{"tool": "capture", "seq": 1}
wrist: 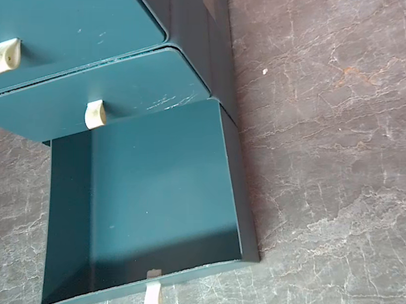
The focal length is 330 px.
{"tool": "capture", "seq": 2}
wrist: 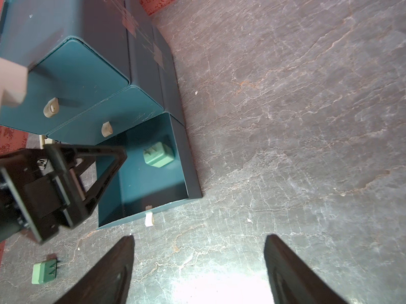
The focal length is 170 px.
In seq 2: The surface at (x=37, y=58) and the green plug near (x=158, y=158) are 7.4 inches apart.
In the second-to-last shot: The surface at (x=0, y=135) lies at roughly 20.5 inches from the camera.
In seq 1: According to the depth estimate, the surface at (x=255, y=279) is 12.2 inches from the camera.
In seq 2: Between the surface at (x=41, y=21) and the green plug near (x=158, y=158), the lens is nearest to the surface at (x=41, y=21).
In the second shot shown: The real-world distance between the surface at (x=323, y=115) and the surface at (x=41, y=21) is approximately 15.2 inches.
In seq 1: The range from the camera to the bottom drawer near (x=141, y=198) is 15.3 inches.
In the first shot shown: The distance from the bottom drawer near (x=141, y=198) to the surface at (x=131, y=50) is 7.1 inches.
